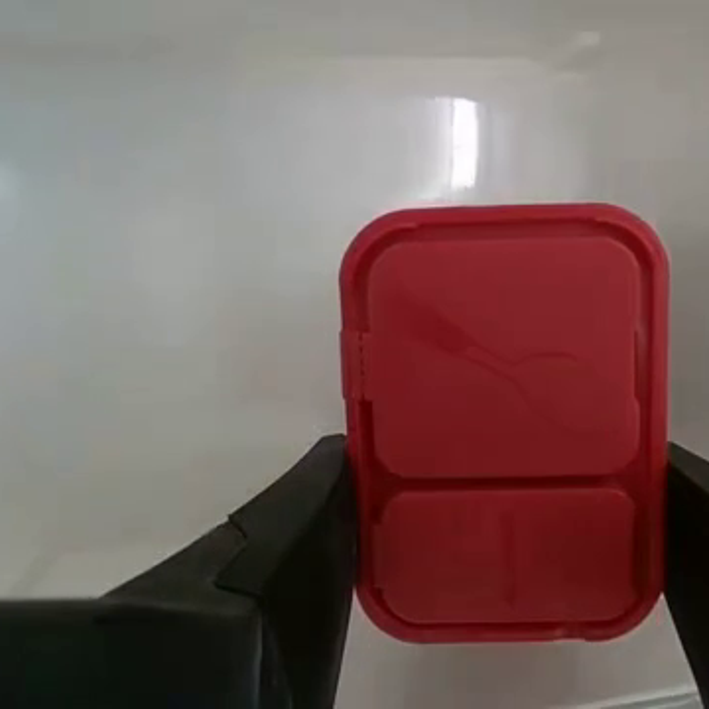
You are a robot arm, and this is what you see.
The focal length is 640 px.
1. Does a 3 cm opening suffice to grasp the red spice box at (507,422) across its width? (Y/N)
N
